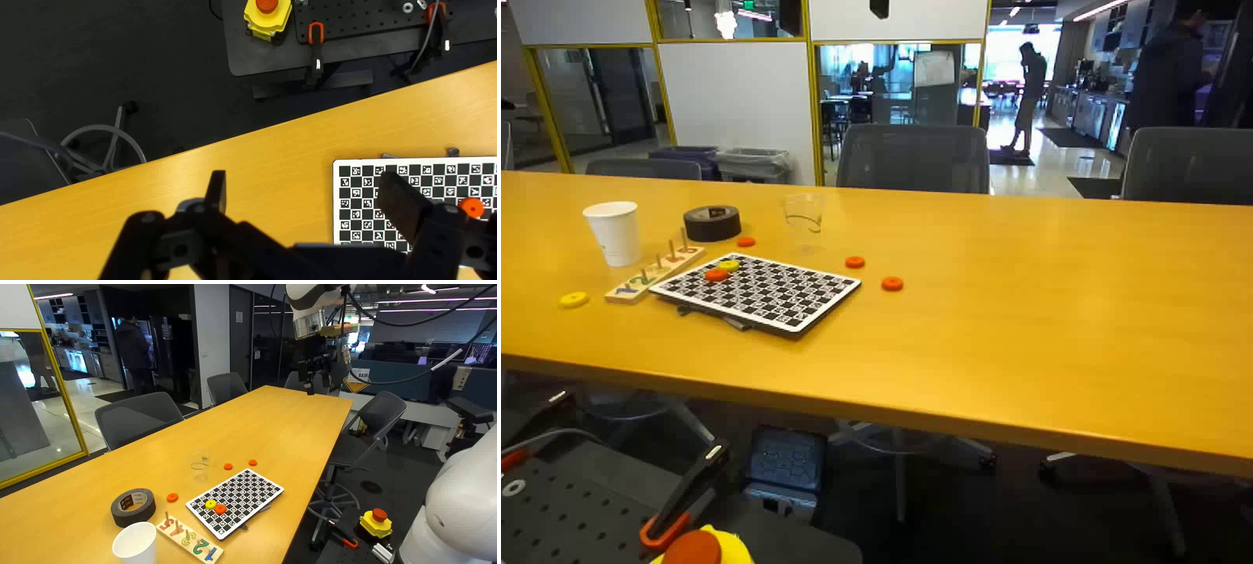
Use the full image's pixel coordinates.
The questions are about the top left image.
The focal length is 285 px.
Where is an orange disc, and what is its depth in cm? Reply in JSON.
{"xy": [471, 207], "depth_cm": 49.1}
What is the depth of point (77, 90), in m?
1.753
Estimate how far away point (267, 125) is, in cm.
161.0
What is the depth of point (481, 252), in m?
0.112
